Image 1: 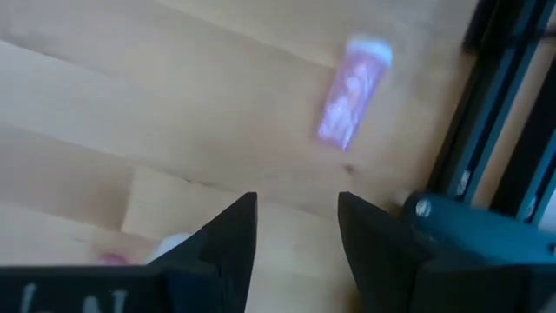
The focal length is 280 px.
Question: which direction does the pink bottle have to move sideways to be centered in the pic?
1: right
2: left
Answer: 2

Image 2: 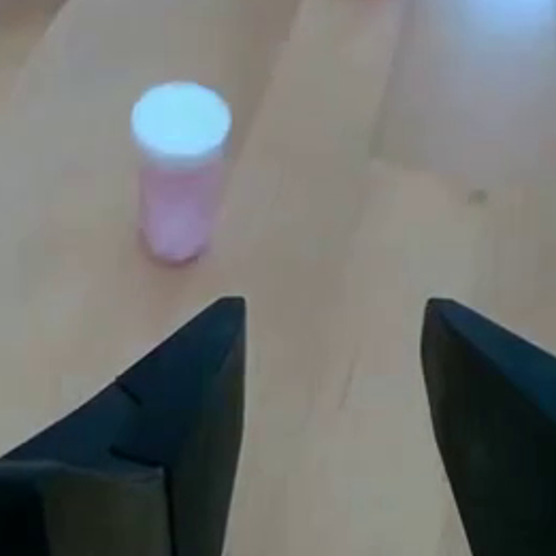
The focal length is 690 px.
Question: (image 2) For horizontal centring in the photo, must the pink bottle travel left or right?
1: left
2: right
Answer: 2

